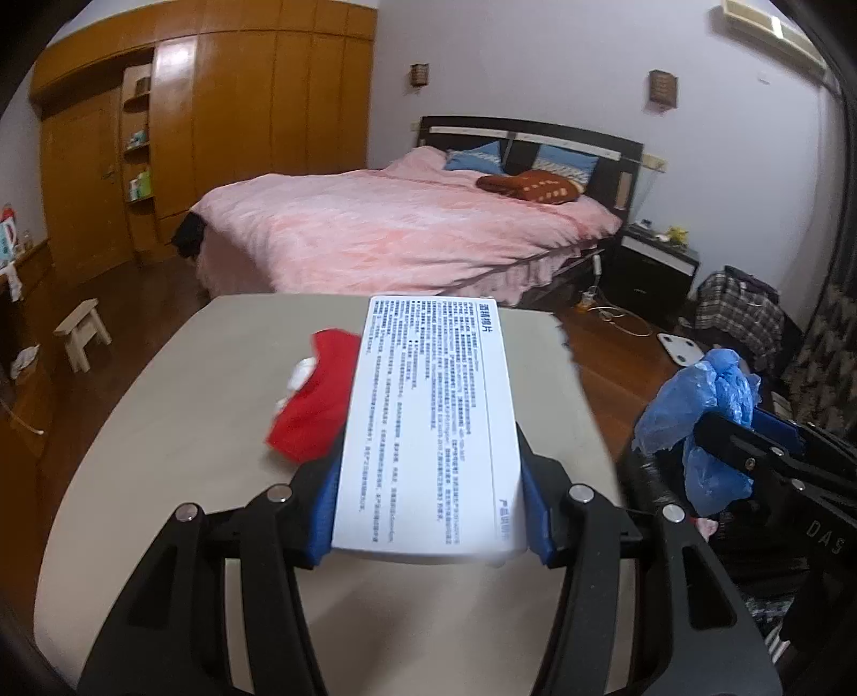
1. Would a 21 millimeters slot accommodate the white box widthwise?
Nope.
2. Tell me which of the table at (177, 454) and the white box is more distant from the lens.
The table.
